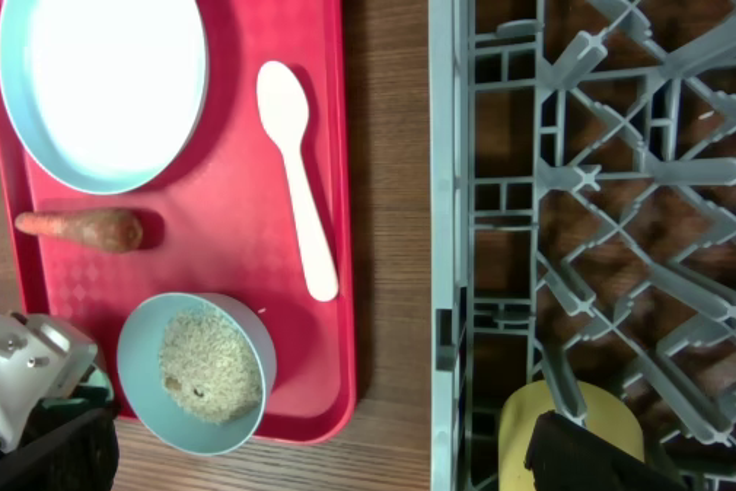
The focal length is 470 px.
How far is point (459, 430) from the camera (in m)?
0.263
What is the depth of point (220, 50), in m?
0.324
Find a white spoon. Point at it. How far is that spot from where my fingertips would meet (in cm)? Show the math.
Where the fingertips would meet: pixel (322, 434), depth ≈ 9.5 cm
White spoon: pixel (280, 101), depth ≈ 30.7 cm
Ahead = object depth − fingertip depth = 30.7 − 9.5 = 21.2 cm
Right of the fingertips ≈ -2.8 cm
Down from the fingertips ≈ -13.9 cm
Straight-line distance = √(ahead² + right² + down²) = √(21.2² + (-2.8)² + (-13.9)²) = 25.5 cm
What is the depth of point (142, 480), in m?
0.424
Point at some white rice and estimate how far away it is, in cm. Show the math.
Location: (209, 366)
Opposite edges: (194, 309), (222, 421)
Size in the image = √((222 − 194)² + (421 − 309)²) = 115 px
True size ≈ 8.7 cm
Depth = focal length × true size / size in the image = 470 × 8.7 / 115 = 35.6 cm
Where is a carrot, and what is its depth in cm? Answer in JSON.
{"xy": [105, 228], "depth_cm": 34.5}
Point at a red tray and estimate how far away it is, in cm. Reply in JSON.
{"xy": [216, 211], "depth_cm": 34.9}
